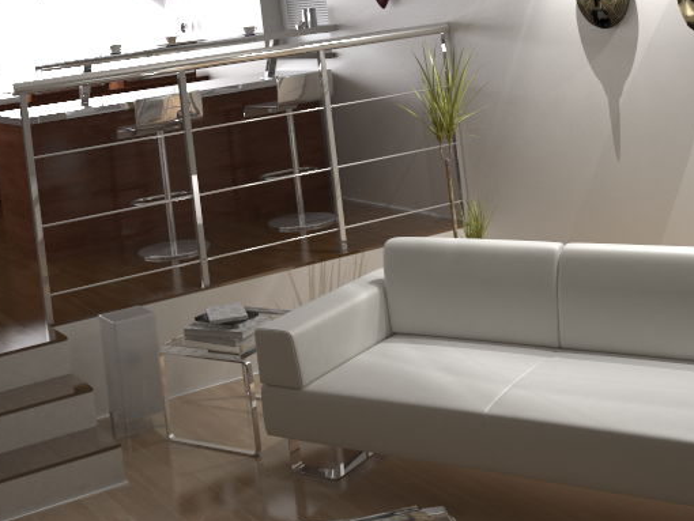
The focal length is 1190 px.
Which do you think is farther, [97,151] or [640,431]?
[97,151]

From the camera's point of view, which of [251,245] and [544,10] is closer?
[544,10]

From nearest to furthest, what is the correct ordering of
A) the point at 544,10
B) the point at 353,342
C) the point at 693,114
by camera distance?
the point at 353,342, the point at 693,114, the point at 544,10

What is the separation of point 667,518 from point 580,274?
823 millimetres

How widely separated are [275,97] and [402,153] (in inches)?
34.5

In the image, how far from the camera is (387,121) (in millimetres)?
6799

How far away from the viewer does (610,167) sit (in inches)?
213

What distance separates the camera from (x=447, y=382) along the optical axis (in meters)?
4.19

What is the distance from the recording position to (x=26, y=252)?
664 centimetres

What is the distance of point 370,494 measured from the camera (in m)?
4.39

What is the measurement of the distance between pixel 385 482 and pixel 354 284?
760 millimetres

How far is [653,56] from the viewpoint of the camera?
5.02 metres

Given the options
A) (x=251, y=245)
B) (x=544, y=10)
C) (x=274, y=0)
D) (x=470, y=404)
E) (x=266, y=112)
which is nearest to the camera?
(x=470, y=404)

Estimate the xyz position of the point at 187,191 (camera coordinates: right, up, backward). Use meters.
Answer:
(-0.87, 0.37, -6.55)

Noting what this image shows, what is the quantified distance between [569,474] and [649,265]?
0.82m

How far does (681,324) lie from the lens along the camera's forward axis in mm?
4178

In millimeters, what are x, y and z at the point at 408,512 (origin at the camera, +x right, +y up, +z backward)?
(163, -677, -3541)

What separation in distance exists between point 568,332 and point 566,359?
0.13m

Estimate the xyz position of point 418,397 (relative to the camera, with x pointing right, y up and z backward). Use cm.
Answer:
(23, -43, -412)

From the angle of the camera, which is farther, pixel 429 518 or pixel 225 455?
pixel 225 455

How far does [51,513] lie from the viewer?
4.47m

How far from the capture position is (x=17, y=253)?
6.77m

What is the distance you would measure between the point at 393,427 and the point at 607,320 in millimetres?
832
